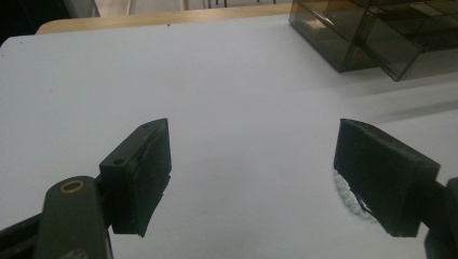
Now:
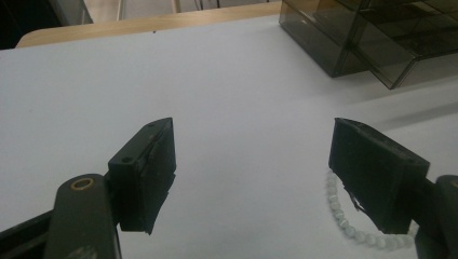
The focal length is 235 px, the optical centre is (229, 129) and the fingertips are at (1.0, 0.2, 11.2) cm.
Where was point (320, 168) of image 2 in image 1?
[325, 165]
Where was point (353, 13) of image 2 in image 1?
[362, 9]
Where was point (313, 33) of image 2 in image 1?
[323, 31]
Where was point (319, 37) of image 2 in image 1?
[328, 34]
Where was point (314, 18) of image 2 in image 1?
[324, 16]
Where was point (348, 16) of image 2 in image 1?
[357, 13]
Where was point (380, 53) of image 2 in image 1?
[388, 50]
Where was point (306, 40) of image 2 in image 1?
[315, 37]
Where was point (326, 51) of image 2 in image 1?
[335, 47]
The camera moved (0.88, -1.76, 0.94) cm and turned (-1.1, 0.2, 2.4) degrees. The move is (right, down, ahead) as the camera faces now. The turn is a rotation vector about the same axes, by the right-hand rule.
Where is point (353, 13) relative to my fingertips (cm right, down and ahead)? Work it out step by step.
In image 1: (362, 9)
Lens distortion: small
Without the rotation = (362, 9) rotated by (1.1, -0.2, -2.4) degrees = (357, -2)
Disparity in y = -2 - 13 = -15 px
Pixels from centre = -2 - 129 = -131 px
Depth = (focal length * move down - pixels from centre * move ahead) / disparity = (235 * (-1.76) - (-131) * 0.94) / (-15) = (-413.6 - (-123.14)) / (-15) = -290.46 / (-15) = 19.4 cm
Right of the camera ≈ 10.4 cm
Down from the camera ≈ -9.7 cm
From the fingertips = (right, down, depth) - fingertips = (10.4, -9.7, 19.4) - (1.0, 0.2, 11.2) = (9.4, -9.9, 8.2) cm
Between the fingers? no
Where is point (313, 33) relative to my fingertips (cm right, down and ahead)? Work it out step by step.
In image 1: (323, 31)
Lens distortion: small, but the parallax is too slight for a reliable depth
Depth by eye ≈ 26.2 cm
Right of the camera ≈ 9.5 cm
Down from the camera ≈ -10.8 cm
From the fingertips = (right, down, depth) - fingertips = (9.5, -10.8, 26.2) - (1.0, 0.2, 11.2) = (8.5, -11.0, 15.0) cm
Between the fingers? no
